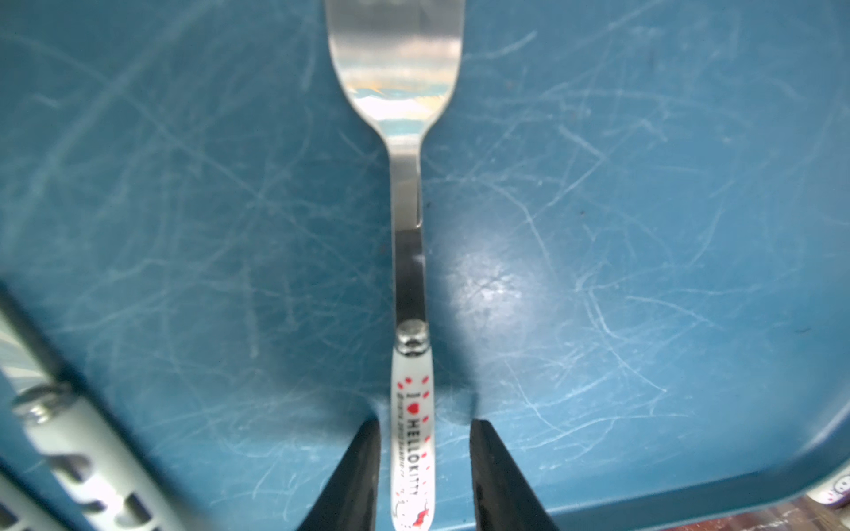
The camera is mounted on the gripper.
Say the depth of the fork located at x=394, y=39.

About 5.2 cm.

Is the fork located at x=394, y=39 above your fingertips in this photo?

Yes.

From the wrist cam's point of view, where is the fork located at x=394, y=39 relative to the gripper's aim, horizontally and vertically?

0.5 cm to the left, then 9.7 cm up.

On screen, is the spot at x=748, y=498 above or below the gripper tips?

Below.

